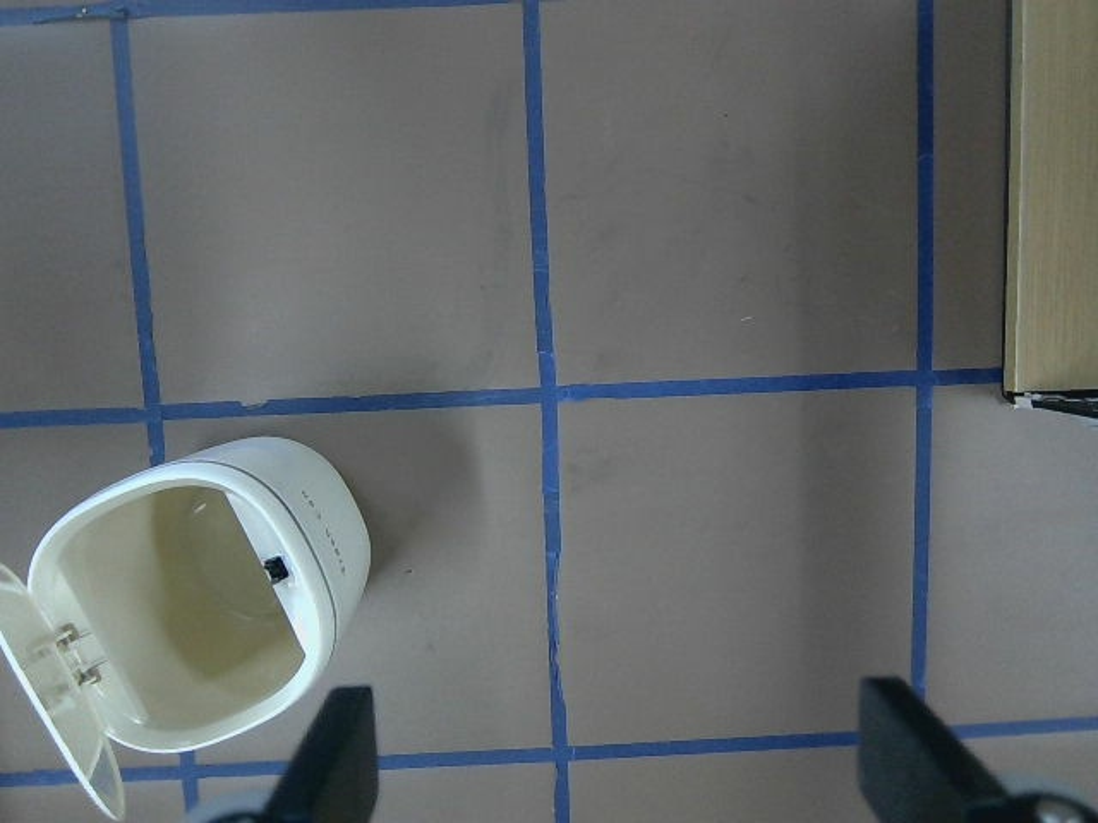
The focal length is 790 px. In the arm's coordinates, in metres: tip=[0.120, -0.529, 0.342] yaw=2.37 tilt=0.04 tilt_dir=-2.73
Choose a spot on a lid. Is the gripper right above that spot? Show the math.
Lid: at (28, 642)
Where the gripper would land: (566, 472)
Offset right in the picture ≈ -0.233 m
Offset up in the picture ≈ -0.046 m
Picture right, in the arm's axes = (cos(yaw), sin(yaw)) = (cos(2.37), sin(2.37)) = (-0.717, 0.697)
Picture up, in the arm's axes = (-sin(yaw), cos(yaw)) = (-0.697, -0.717)
Move = offset right × picture right + offset up × picture up = -0.233 × (-0.717, 0.697) + (-0.046) × (-0.697, -0.717) = (0.199, -0.129) m
Target = tip + move = (0.120, -0.529) + (0.199, -0.129) = (0.319, -0.658) m
Distance to move = √(0.199² + (-0.129)²) = 0.237 m
Lined up (within 0.02 m)? 0.237 ≥ 0.02, so no
